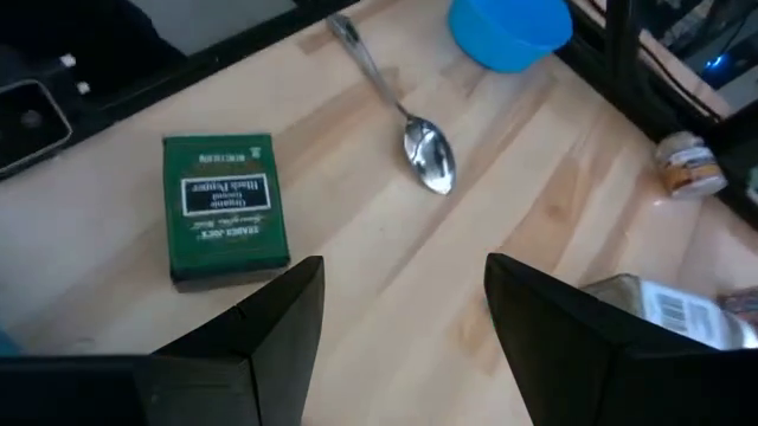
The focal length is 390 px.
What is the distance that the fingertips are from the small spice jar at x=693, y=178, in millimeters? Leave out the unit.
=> 376
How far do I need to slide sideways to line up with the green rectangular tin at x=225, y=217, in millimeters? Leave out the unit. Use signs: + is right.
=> -89
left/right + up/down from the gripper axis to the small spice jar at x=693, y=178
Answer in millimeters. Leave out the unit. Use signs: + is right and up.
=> (281, -39)
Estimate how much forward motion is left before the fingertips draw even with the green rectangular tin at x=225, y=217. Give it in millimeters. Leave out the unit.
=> 89
